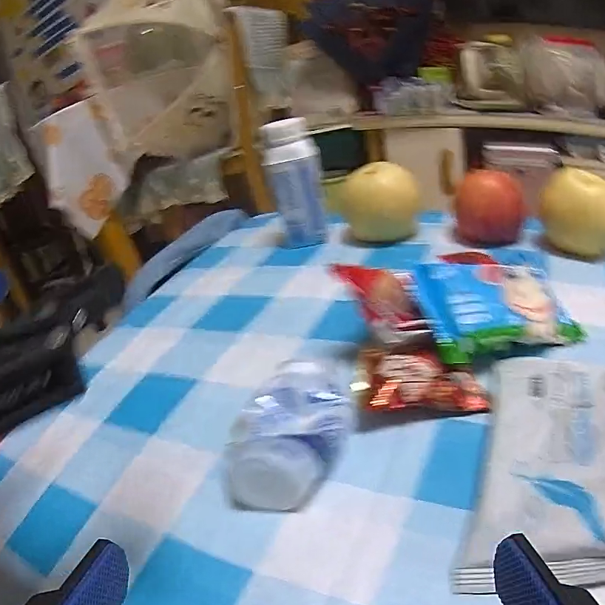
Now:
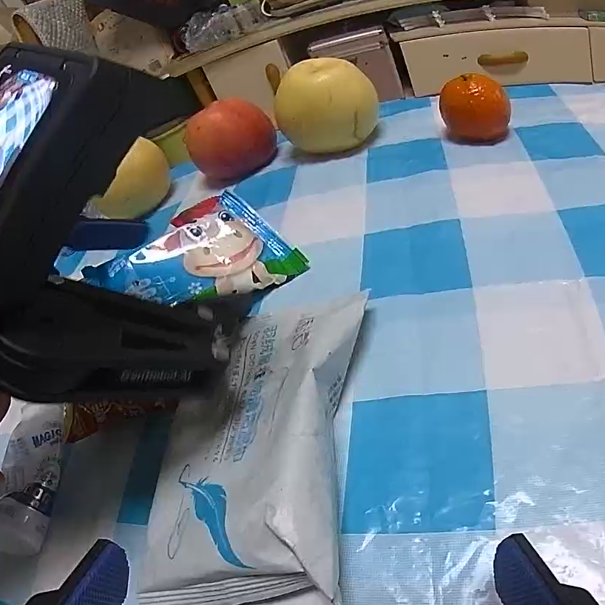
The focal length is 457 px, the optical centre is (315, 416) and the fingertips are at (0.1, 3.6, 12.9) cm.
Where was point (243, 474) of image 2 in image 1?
[598, 475]
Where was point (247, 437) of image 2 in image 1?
[588, 449]
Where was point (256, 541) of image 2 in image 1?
out of view
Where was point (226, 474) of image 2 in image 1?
[573, 473]
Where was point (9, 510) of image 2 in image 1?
[282, 450]
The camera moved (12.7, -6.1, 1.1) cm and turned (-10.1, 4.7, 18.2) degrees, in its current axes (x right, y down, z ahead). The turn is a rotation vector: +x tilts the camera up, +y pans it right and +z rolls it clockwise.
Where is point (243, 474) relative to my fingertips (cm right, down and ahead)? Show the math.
Match in image 1: (598, 475)
Lens distortion: too large to triangulate
Estimated depth ~ 16.0 cm
Right of the camera = (x - centre x) * depth / focal length = (243 - 315) * 16.0 / 457 = -2.5 cm
Down from the camera = (y - centre y) * depth / focal length = (474 - 416) * 16.0 / 457 = 2.0 cm
Offset = (right, down, depth) - fingertips = (-2.5, 2.0, 16.0) - (0.1, 3.6, 12.9) = (-2.6, -1.6, 3.1) cm
Would closing now pinch that exact spot? no
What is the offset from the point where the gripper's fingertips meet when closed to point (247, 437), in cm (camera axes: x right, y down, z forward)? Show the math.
Match in image 1: (588, 449)
Lens distortion: too large to triangulate
Estimated depth ~ 17.1 cm
Right of the camera = (x - centre x) * depth / focal length = (247 - 315) * 17.1 / 457 = -2.5 cm
Down from the camera = (y - centre y) * depth / focal length = (437 - 416) * 17.1 / 457 = 0.8 cm
Offset = (right, down, depth) - fingertips = (-2.5, 0.8, 17.1) - (0.1, 3.6, 12.9) = (-2.6, -2.8, 4.2) cm
Would closing now pinch that exact spot? no
